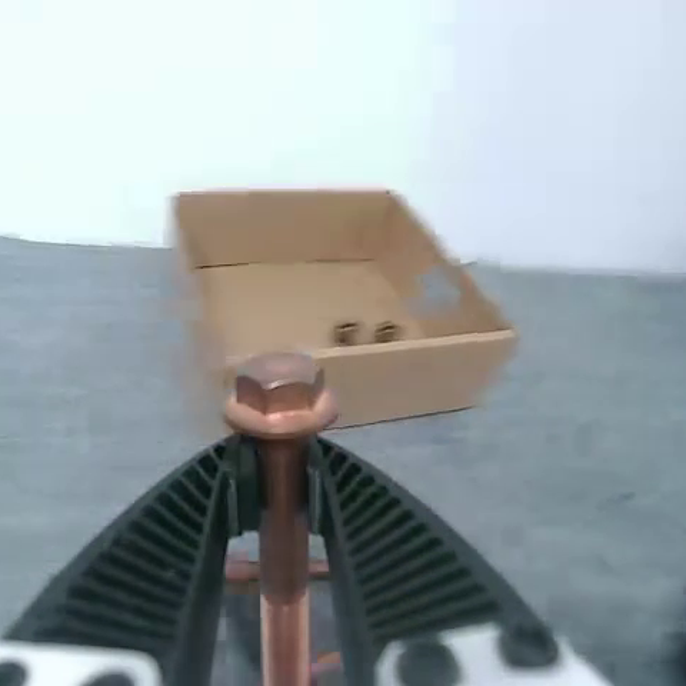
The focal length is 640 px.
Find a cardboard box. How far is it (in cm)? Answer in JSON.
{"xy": [283, 265], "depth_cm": 53.9}
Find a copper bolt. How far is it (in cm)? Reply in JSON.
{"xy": [280, 403], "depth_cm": 11.3}
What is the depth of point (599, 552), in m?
0.382
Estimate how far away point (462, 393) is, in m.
0.436
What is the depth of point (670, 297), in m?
0.639
